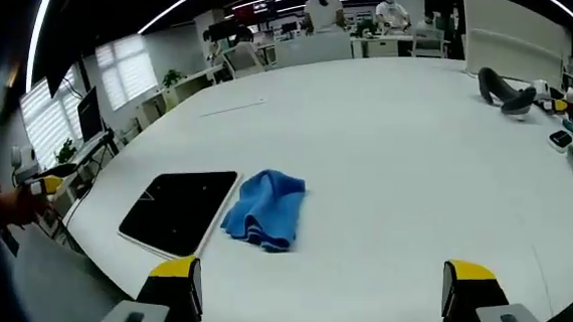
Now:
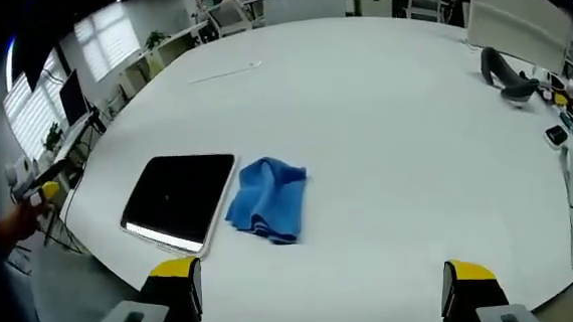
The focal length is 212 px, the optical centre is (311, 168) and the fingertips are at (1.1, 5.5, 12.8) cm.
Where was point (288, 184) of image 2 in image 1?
[286, 195]
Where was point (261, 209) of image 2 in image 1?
[257, 212]
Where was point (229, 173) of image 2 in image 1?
[231, 187]
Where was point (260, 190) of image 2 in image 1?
[258, 198]
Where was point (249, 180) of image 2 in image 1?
[249, 191]
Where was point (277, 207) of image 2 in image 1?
[273, 213]
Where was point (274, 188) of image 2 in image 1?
[272, 197]
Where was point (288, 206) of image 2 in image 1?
[284, 213]
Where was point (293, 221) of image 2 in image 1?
[288, 227]
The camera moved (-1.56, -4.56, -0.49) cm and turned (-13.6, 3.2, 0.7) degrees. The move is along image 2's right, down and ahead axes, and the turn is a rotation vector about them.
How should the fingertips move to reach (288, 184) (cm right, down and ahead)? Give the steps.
In image 1: (286, 195)
Lens distortion: small
Without the rotation = (286, 195) rotated by (13.6, -3.2, -0.7) degrees = (274, 145)
Disparity in y = 145 - 184 = -39 px
Pixels from centre = 145 - 168 = -23 px
Depth = (focal length · move down - pixels from centre · move ahead) / disparity = (212 · (-4.56) - (-23) · (-0.49)) / (-39) = (-966.72 - 11.27) / (-39) = -977.99 / (-39) = 25.1 cm
Right of the camera = (x - centre x) · depth / focal length = (288 - 311) · 25.1 / 212 = -2.7 cm
Down from the camera = (y - centre y) · depth / focal length = (184 - 168) · 25.1 / 212 = 1.9 cm
Offset = (right, down, depth) - fingertips = (-2.7, 1.9, 25.1) - (1.1, 5.5, 12.8) = (-3.8, -3.6, 12.3) cm
Between the fingers? no
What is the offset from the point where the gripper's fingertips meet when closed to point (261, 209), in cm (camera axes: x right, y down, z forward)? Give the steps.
In image 1: (257, 212)
Lens distortion: small
Without the rotation = (257, 212) rotated by (13.6, -3.2, -0.7) degrees = (246, 162)
Disparity in y = 162 - 209 = -47 px
Pixels from centre = 162 - 168 = -6 px
Depth = (focal length · move down - pixels from centre · move ahead) / disparity = (212 · (-4.56) - (-6) · (-0.49)) / (-47) = (-966.72 - 2.94) / (-47) = -969.66 / (-47) = 20.6 cm
Right of the camera ≈ -5.0 cm
Down from the camera ≈ 4.2 cm
Offset = (right, down, depth) - fingertips = (-5.0, 4.2, 20.6) - (1.1, 5.5, 12.8) = (-6.1, -1.3, 7.8) cm
Between the fingers? no
